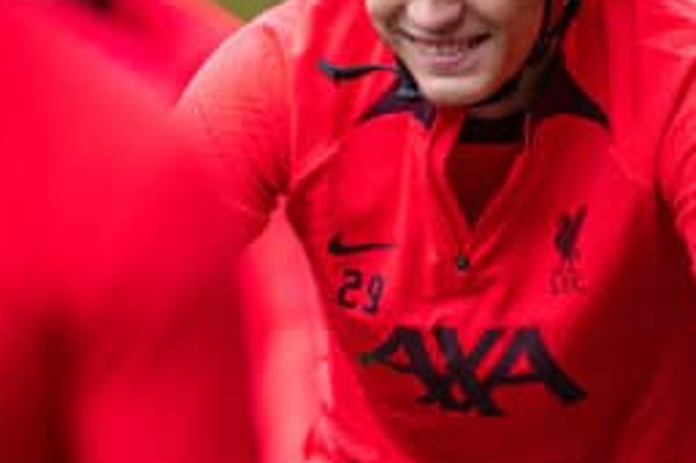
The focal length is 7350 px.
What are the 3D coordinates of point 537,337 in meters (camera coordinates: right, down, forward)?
(0.30, 0.17, 11.50)

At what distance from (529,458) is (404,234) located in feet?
1.58

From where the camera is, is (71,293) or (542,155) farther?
(542,155)

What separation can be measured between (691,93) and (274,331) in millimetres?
2430

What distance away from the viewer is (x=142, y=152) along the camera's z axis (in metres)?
6.76

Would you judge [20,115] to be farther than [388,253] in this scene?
No

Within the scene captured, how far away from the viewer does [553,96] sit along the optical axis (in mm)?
11684

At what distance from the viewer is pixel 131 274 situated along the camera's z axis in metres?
6.66

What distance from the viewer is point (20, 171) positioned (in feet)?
22.0

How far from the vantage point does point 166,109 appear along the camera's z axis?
7.03 meters

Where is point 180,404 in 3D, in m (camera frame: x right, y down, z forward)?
(-0.15, 0.16, 6.73)

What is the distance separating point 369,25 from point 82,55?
189 inches

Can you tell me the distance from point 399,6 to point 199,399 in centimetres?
454

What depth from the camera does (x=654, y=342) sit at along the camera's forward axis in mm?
11768

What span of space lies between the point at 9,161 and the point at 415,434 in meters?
5.23

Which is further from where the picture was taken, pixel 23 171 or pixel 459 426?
pixel 459 426

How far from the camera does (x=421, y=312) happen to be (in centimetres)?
1154

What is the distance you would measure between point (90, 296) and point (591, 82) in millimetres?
5089

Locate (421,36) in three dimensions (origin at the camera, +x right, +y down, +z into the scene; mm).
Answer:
(112, -299, 11273)

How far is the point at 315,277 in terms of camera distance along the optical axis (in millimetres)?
11838

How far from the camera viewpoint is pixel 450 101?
11.3 metres
